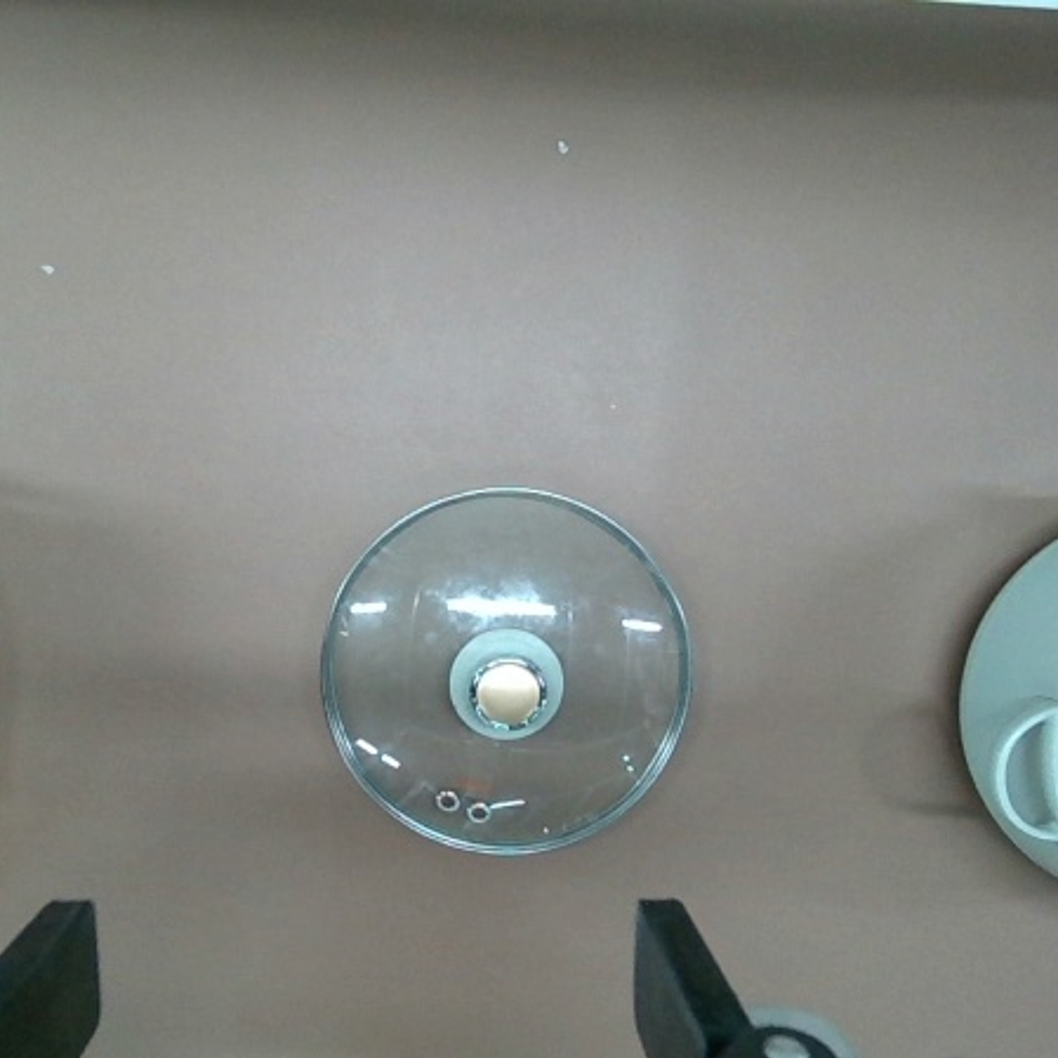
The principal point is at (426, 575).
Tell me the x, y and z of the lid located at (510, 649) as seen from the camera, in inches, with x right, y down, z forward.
(2.0, 1.8, 22.3)
